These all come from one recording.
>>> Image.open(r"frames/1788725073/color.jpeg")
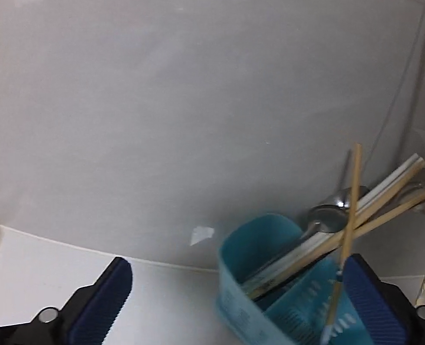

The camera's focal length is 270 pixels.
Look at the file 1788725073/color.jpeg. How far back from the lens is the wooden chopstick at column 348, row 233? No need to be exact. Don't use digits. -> Seventeen centimetres.
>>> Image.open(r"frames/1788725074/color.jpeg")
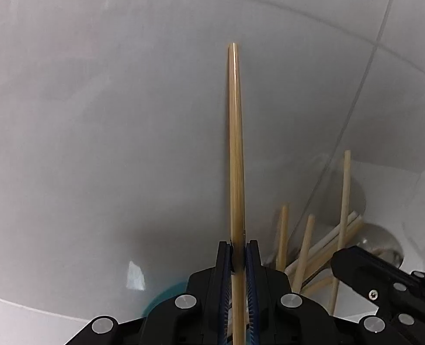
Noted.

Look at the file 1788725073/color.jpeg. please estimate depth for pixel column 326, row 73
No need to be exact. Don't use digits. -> Fifteen centimetres.
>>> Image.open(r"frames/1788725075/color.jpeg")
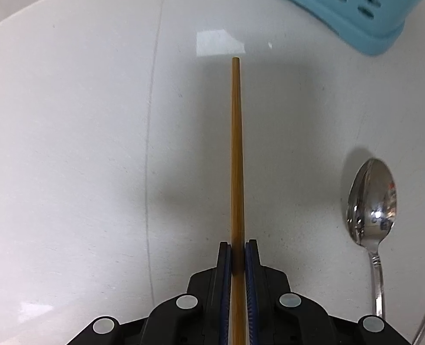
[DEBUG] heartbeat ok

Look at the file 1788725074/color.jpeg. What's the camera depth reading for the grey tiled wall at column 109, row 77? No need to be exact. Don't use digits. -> Twelve centimetres.
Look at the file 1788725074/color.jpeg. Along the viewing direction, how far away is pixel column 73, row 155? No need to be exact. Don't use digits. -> Fourteen centimetres.
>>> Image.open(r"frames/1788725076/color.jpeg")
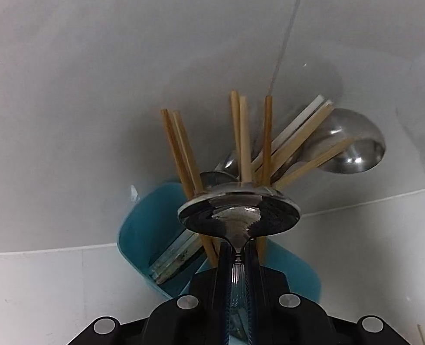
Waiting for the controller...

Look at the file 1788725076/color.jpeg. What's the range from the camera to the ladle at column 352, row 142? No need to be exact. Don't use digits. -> Fifteen centimetres.
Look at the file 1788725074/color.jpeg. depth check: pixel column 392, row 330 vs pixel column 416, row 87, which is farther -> Pixel column 416, row 87.
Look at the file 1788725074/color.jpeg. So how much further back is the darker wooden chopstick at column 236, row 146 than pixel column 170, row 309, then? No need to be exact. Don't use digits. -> Six centimetres.
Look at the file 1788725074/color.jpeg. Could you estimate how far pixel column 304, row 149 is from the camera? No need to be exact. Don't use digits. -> Fifteen centimetres.
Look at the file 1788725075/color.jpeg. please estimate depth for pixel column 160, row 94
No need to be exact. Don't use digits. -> Nineteen centimetres.
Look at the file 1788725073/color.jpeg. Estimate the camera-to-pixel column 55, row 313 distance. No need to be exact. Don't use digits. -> Seven centimetres.
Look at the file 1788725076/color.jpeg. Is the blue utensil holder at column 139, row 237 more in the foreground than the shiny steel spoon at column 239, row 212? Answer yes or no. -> No.
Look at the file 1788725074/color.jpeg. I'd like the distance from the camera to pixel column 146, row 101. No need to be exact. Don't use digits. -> Thirteen centimetres.
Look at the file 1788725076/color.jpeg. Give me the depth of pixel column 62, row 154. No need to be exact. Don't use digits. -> Seventeen centimetres.
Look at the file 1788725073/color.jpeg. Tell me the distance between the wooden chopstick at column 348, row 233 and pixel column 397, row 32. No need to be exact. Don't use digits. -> Fifteen centimetres.
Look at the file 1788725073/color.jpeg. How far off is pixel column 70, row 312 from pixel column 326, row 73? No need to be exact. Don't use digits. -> Eighteen centimetres.
